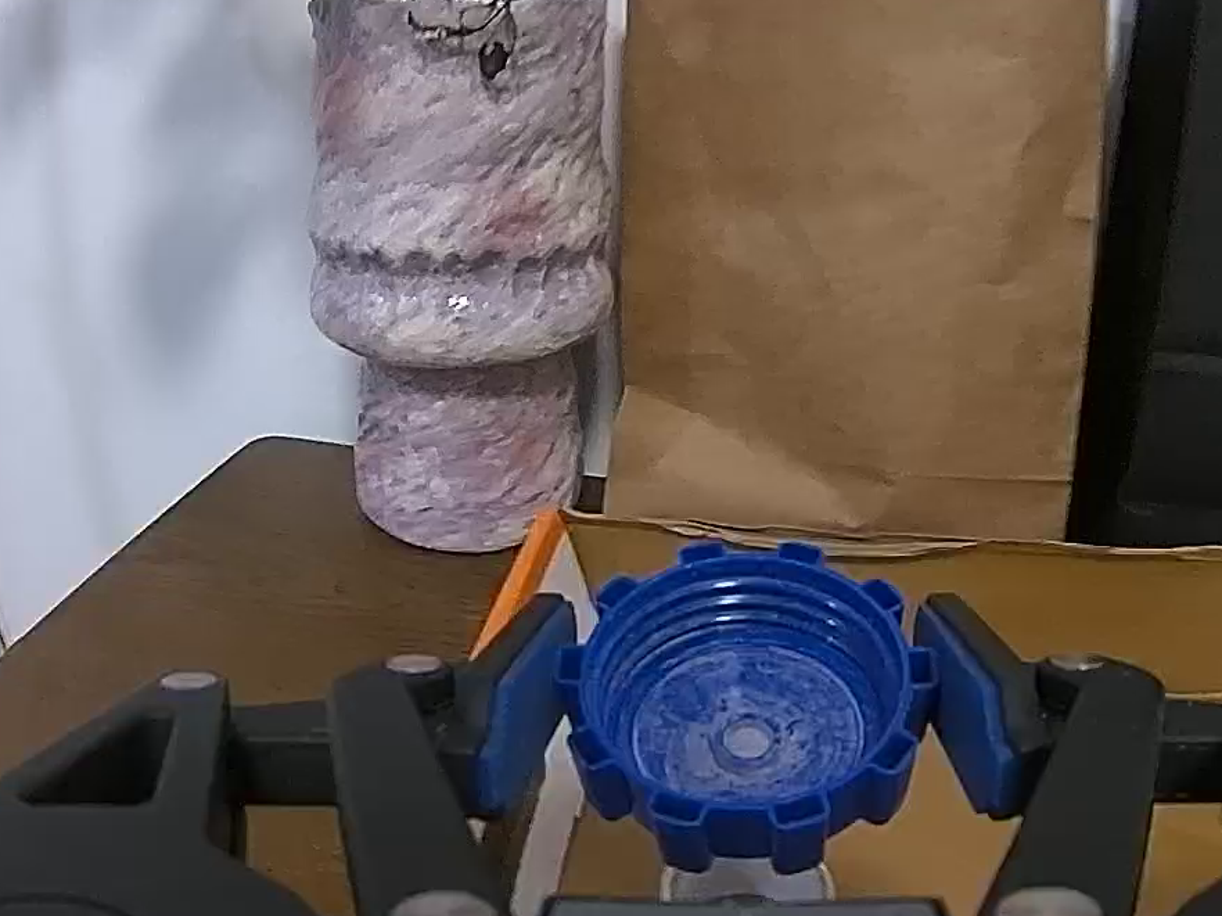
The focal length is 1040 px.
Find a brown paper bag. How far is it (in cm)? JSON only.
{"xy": [852, 241], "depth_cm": 42.3}
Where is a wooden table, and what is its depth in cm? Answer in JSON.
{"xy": [229, 573], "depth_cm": 41.0}
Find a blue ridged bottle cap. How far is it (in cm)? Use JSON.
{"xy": [740, 718], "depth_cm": 14.0}
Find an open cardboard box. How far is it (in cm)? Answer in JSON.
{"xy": [1171, 588], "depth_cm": 35.1}
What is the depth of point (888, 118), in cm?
41.0
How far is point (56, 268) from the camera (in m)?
0.561
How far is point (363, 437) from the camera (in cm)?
45.1
